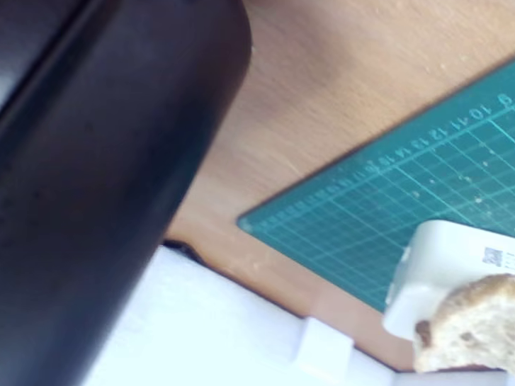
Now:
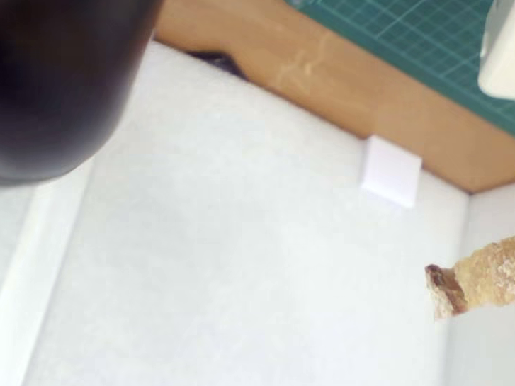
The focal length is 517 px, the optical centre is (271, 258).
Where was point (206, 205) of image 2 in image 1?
[148, 381]
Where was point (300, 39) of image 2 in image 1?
[249, 247]
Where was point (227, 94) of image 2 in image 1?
[182, 280]
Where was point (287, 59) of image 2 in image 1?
[238, 256]
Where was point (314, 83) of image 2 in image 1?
[261, 275]
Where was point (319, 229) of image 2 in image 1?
out of view
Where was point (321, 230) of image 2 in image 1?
out of view
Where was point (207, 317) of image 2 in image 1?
out of view
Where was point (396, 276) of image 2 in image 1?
out of view
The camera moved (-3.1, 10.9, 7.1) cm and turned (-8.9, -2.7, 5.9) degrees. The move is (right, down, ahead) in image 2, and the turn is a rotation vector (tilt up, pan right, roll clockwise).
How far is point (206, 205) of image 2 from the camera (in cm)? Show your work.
Same point in image 1: (148, 381)
Lens distortion: small
With the camera's turn undone = (148, 381) rotated by (8.9, 2.7, -5.9) degrees = (185, 308)
Disparity in y = 308 − 205 = 103 px
Pixels from centre = 308 − 258 = 50 px
Depth = (focal length × move down − pixels from centre × move ahead) / disparity = (517 × 10.9 − 50 × 7.1) / 103 = (5635.3 − 355) / 103 = 5280.3 / 103 = 51.3 cm
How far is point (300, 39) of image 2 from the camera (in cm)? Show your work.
Same point in image 1: (249, 247)
Lens distortion: small
With the camera's turn undone = (249, 247) rotated by (8.9, 2.7, -5.9) degrees = (268, 167)
Disparity in y = 167 − 39 = 128 px
Pixels from centre = 167 − 258 = -91 px
Depth = (focal length × move down − pixels from centre × move ahead) / disparity = (517 × 10.9 − (-91) × 7.1) / 128 = (5635.3 − (-646.1)) / 128 = 6281.4 / 128 = 49.1 cm
